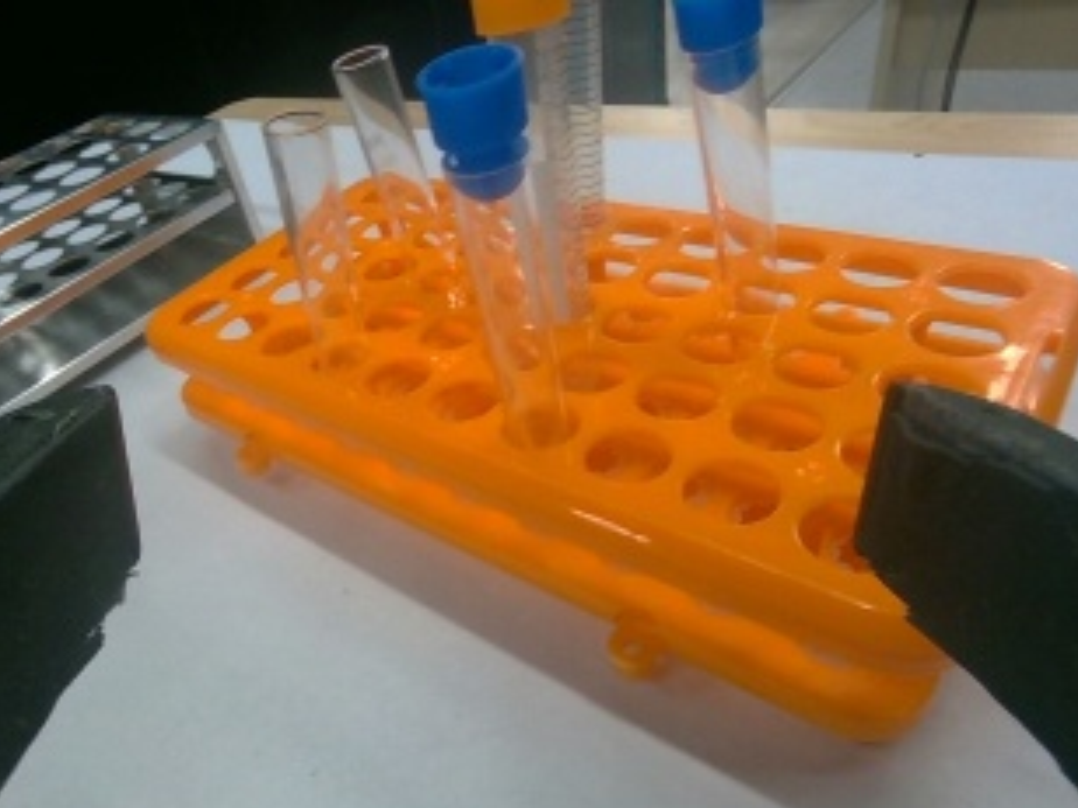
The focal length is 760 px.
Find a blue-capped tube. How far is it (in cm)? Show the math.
Position in the image: (722, 64)
Endpoints: (702, 159), (768, 153)
Span in the image = sqrt((768 - 702)^2 + (159 - 153)^2) = 66 px
Real span: about 1.4 cm
Depth = focal length * real span / span in the image = 760 * 1.4 / 66 = 16.1 cm
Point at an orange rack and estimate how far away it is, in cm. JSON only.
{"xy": [673, 519], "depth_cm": 14.6}
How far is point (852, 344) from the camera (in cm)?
17.5
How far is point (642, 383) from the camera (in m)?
0.179
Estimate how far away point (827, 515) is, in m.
0.142
